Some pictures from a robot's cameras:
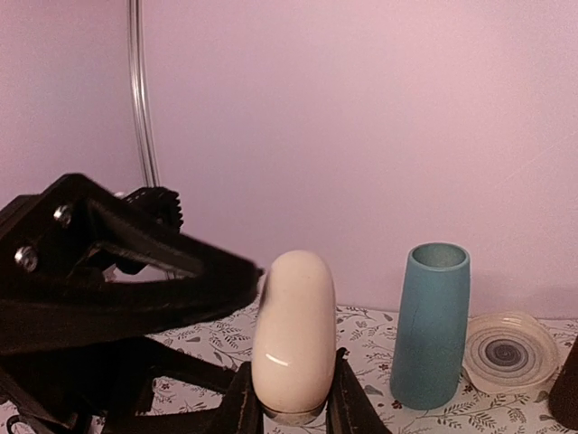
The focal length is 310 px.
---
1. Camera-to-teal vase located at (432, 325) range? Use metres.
0.291 m
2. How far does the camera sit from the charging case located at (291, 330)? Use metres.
0.072 m
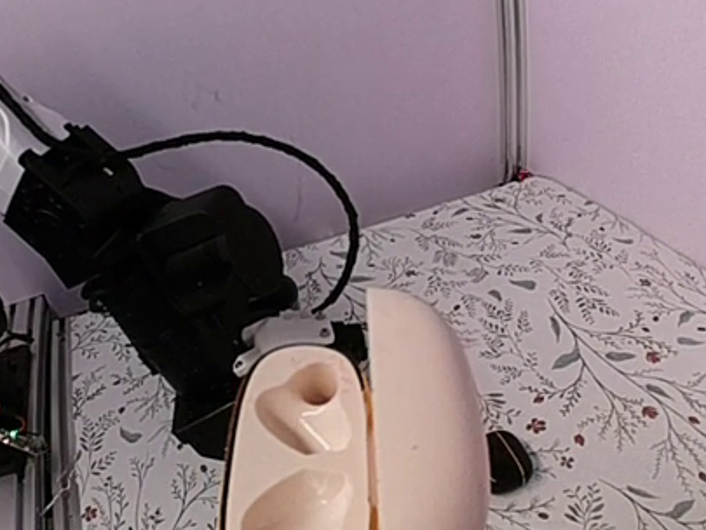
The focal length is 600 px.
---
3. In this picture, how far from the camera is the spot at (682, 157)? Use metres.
0.620 m
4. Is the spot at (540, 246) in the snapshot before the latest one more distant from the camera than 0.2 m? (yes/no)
yes
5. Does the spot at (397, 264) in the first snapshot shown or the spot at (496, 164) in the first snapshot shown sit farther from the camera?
the spot at (397, 264) in the first snapshot shown
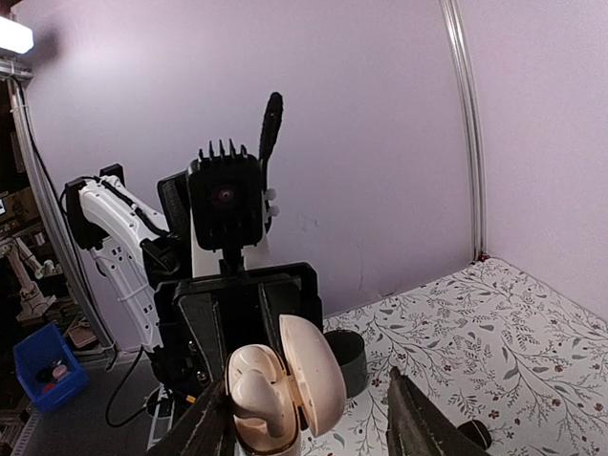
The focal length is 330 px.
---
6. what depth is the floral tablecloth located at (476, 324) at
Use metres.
0.566 m
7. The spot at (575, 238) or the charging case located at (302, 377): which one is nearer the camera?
the charging case located at (302, 377)
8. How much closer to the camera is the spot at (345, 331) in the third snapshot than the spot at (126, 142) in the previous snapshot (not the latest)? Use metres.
0.154 m
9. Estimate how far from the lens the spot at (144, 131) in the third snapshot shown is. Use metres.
0.599 m
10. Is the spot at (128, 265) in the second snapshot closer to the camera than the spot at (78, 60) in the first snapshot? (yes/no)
yes
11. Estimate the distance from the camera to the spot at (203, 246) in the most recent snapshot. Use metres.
0.165 m
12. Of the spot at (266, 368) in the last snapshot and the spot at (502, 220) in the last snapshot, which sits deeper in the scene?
the spot at (502, 220) in the last snapshot
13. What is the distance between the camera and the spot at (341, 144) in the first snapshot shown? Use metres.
0.536 m
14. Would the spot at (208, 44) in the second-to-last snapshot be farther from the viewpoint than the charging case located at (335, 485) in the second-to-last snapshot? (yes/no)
yes
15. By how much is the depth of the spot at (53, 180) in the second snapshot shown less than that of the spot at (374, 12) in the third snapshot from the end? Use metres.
0.121 m
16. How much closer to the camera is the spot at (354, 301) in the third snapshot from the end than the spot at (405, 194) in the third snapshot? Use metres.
0.144 m
